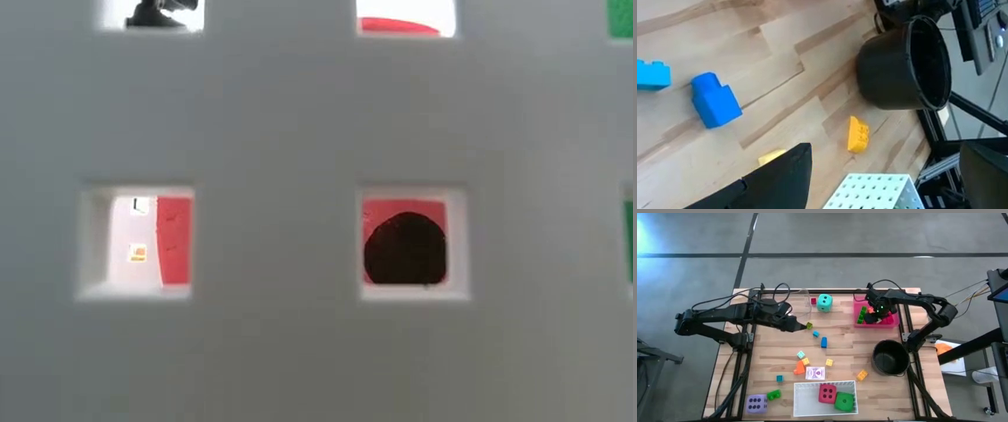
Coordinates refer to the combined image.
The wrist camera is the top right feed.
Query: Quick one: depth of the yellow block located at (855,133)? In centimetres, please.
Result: Maybe 51.4cm.
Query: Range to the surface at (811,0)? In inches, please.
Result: Around 19.6in.
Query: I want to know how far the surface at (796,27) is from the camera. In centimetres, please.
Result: About 46.6cm from the camera.
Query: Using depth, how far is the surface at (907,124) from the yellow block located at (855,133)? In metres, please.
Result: Estimated: 0.215m.
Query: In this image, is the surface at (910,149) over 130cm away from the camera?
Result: no
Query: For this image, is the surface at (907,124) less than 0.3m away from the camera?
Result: no
